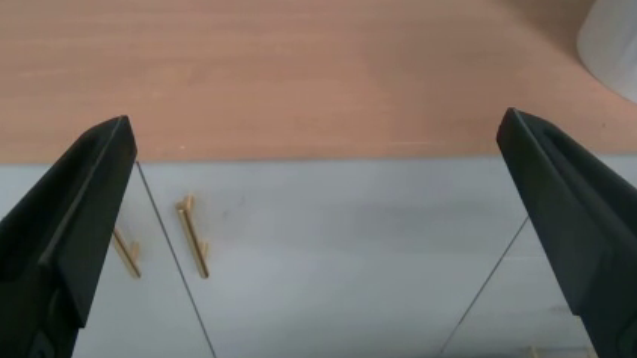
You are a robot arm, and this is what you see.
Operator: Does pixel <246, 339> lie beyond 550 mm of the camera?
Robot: yes
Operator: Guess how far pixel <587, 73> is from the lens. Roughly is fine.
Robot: 51 cm
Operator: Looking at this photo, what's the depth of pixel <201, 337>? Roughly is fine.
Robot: 90 cm
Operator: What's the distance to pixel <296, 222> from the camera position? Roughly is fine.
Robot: 55 cm
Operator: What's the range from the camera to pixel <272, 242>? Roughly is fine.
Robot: 59 cm
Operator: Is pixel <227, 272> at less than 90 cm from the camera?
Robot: yes
